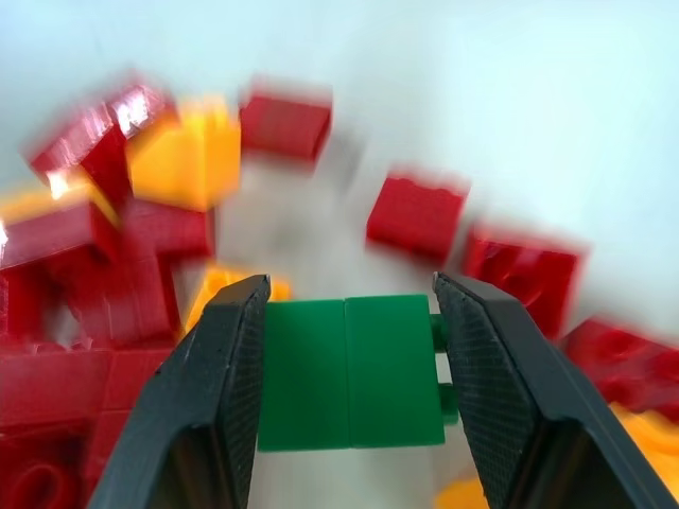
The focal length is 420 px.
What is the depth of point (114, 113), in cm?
16.6
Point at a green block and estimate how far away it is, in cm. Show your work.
Position in the image: (353, 369)
Edge pixels: (352, 297), (358, 447)
Size in the image = √((358 − 352)² + (447 − 297)²) = 150 px
Actual size ≈ 3.2 cm
Depth = focal length × actual size ÷ size in the image = 420 × 3.2 ÷ 150 = 9.0 cm
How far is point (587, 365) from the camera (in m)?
0.123
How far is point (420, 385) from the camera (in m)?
0.091
